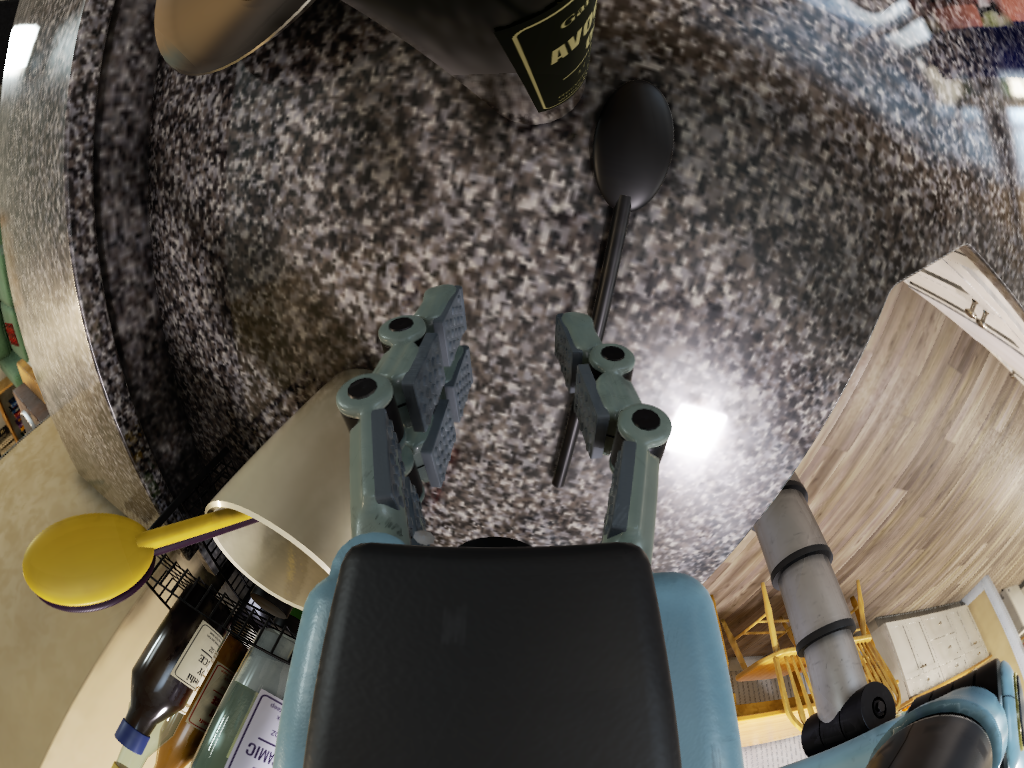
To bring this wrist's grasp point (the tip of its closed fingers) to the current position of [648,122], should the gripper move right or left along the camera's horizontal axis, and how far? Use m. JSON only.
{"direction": "right", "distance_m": 0.073}

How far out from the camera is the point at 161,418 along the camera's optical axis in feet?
1.05

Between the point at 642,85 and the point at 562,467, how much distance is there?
0.851ft

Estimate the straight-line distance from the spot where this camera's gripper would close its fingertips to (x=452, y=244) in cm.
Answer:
11.8

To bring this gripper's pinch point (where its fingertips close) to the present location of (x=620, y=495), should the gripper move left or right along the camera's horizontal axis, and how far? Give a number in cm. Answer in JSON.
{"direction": "right", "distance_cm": 2.4}

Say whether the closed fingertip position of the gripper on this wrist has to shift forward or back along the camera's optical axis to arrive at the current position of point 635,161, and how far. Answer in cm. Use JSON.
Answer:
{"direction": "forward", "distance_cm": 3.7}

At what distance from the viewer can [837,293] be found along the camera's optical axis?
201 millimetres

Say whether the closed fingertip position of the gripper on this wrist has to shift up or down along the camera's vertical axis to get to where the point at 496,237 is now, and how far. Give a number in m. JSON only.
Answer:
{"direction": "up", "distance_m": 0.074}

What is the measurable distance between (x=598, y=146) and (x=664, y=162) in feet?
0.12

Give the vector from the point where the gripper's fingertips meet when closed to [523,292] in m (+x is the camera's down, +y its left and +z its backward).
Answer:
(-0.043, -0.007, -0.095)

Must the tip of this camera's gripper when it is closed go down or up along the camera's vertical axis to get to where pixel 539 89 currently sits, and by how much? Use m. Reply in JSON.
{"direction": "up", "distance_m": 0.088}

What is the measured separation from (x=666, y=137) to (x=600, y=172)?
0.142 ft

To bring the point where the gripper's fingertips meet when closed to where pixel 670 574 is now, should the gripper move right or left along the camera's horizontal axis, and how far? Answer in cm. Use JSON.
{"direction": "right", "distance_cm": 2.5}

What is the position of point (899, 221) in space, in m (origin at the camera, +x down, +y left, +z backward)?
(-0.113, -0.270, -0.163)

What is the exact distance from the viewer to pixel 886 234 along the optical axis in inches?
6.74

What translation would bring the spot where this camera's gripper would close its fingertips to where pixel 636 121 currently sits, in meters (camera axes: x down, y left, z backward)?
(-0.126, -0.066, -0.026)

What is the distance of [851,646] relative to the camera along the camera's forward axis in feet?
1.25

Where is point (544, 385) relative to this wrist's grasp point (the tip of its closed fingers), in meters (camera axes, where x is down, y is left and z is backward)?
(0.015, -0.022, -0.125)

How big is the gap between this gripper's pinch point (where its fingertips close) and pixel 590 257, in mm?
110

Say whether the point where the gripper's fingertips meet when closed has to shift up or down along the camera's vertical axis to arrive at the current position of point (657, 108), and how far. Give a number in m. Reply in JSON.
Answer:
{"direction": "up", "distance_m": 0.134}
